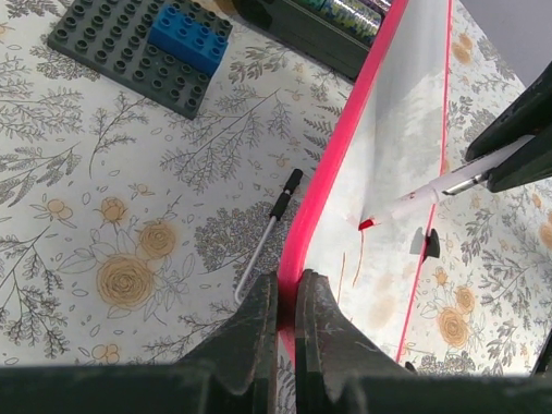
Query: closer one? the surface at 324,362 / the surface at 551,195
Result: surface at 324,362
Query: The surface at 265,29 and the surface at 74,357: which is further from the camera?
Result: surface at 265,29
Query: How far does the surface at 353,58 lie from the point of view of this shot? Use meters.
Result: 0.53
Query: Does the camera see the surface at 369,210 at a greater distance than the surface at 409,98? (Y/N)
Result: N.
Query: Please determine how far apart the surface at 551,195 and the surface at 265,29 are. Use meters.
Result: 0.48
